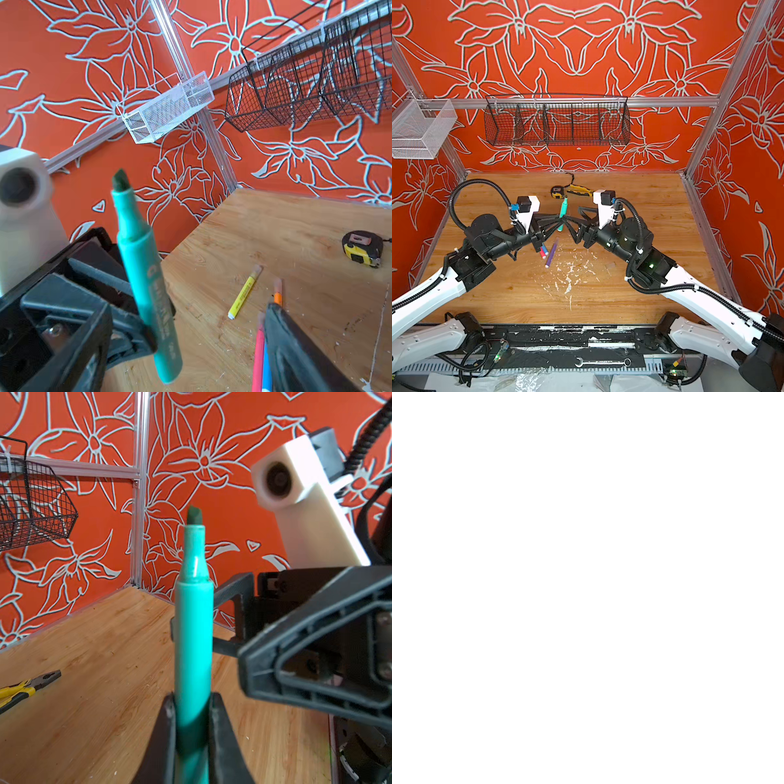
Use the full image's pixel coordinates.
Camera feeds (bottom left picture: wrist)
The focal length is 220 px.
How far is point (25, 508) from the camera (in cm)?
49.9
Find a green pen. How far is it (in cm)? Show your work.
Location: (193, 630)
Edges: (175, 644), (212, 645)
Size in pixels = √((212 - 175)² + (645 - 644)²) = 37 px
Real size ≈ 1.4 cm
Depth = focal length · real size / size in pixels = 220 · 1.4 / 37 = 8.3 cm
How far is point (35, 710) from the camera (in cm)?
41.9
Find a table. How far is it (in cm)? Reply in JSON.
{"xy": [90, 663], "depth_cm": 52.7}
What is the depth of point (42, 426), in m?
0.485
